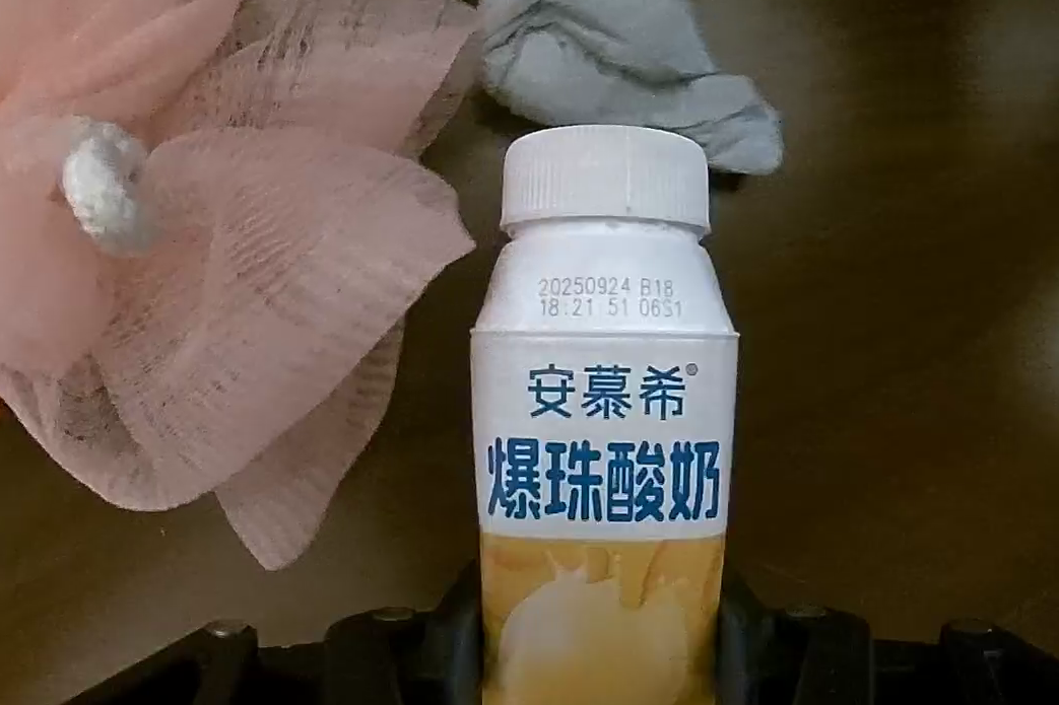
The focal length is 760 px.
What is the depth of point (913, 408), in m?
0.178
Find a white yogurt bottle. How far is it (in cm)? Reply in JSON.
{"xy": [603, 431], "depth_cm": 10.7}
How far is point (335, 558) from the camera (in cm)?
17.7
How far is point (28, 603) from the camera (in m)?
0.170
